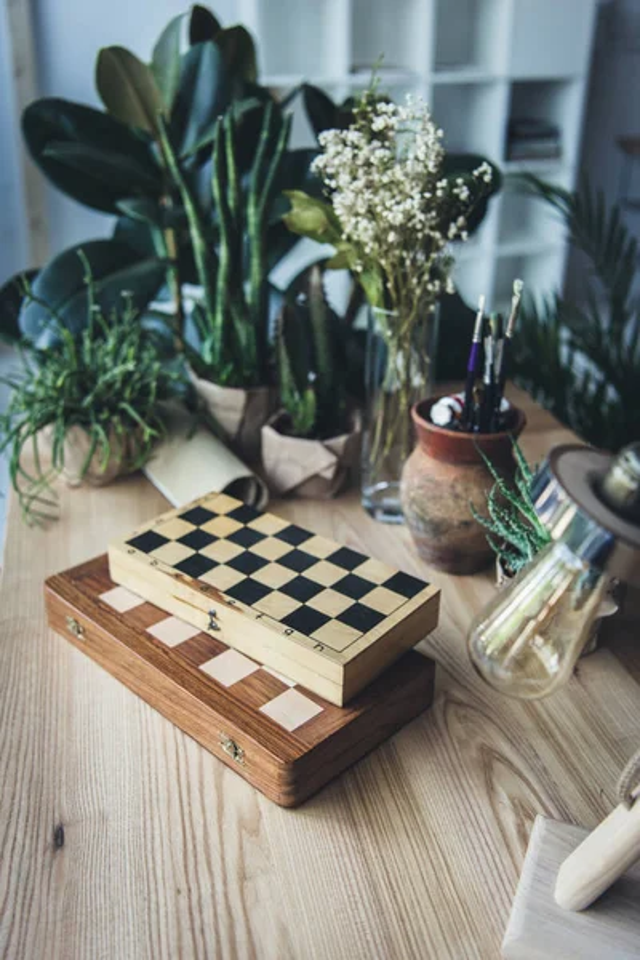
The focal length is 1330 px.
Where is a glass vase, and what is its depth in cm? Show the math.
Pixel: (392, 404)
Edges: (378, 519), (404, 319)
Apparent size = sqrt((404 - 378)**2 + (519 - 319)**2) = 202 px
Real size ~ 22.7 cm
Depth = focal length * real size / apparent size = 1330 * 22.7 / 202 = 149.5 cm
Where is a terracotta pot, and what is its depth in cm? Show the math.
Pixel: (453, 488)
Edges: (437, 397), (442, 568)
Apparent size = sqrt((442 - 437)**2 + (568 - 397)**2) = 171 px
Real size ~ 17.4 cm
Depth = focal length * real size / apparent size = 1330 * 17.4 / 171 = 135.3 cm
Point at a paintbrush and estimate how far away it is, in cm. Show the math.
Pixel: (508, 346)
Edges: (495, 418), (519, 280)
Apparent size = sqrt((519 - 495)**2 + (418 - 280)**2) = 140 px
Real size ~ 13.9 cm
Depth = focal length * real size / apparent size = 1330 * 13.9 / 140 = 132.1 cm
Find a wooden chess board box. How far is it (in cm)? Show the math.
Pixel: (231, 688)
Edges: (48, 608), (375, 746)
Apparent size = sqrt((375 - 48)**2 + (746 - 608)**2) = 355 px
Real size ~ 31.2 cm
Depth = focal length * real size / apparent size = 1330 * 31.2 / 355 = 116.9 cm
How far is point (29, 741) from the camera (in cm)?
117.8
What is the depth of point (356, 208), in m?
1.38
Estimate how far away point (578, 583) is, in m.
0.94
